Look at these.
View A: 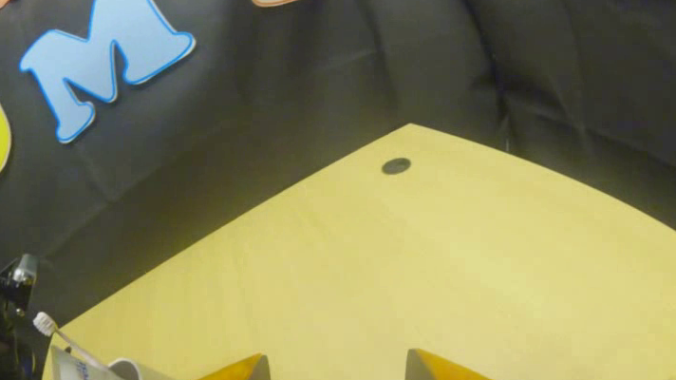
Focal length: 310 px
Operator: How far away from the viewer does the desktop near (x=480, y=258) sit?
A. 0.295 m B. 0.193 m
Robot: A
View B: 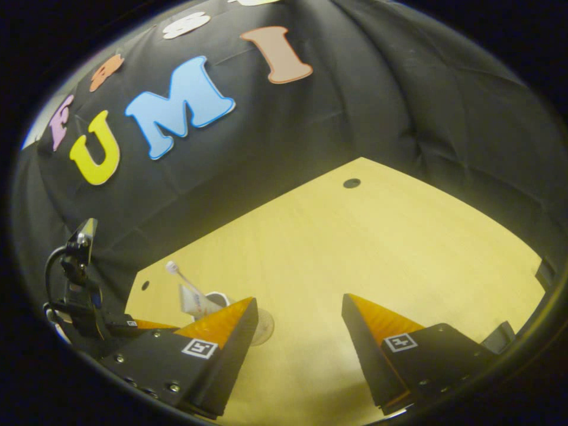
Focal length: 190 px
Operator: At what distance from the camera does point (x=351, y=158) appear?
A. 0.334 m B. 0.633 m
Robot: B
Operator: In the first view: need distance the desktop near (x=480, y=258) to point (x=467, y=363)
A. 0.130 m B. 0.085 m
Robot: A
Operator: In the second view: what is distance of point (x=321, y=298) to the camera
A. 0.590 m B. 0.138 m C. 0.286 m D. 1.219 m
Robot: C
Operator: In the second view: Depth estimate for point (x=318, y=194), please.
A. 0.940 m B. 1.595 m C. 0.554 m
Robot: C
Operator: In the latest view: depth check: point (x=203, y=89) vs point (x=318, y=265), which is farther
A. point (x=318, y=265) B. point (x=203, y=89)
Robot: B
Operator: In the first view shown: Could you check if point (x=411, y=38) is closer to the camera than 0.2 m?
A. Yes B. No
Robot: B
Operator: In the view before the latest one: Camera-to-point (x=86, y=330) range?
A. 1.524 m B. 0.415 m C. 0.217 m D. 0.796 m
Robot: B
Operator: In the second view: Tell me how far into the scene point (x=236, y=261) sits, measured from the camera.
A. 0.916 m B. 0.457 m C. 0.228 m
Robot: B
